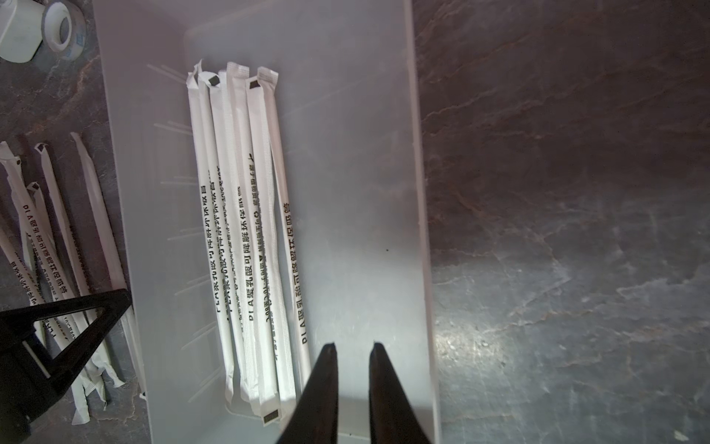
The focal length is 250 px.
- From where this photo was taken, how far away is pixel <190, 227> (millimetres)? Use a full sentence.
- The camera is separated from pixel <190, 227> by 189 millimetres.
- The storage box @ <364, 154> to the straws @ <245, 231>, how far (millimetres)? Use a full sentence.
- distance from the storage box @ <364, 154> to the straws @ <245, 231> is roughly 98 millimetres
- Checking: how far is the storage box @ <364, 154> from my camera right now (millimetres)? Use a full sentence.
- The distance between the lens and the storage box @ <364, 154> is 159 millimetres.
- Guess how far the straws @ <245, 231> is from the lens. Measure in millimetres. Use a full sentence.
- In camera coordinates, the straws @ <245, 231> has a depth of 179 millimetres.
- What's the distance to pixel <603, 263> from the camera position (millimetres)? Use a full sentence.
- The distance between the lens and pixel <603, 263> is 129 millimetres.
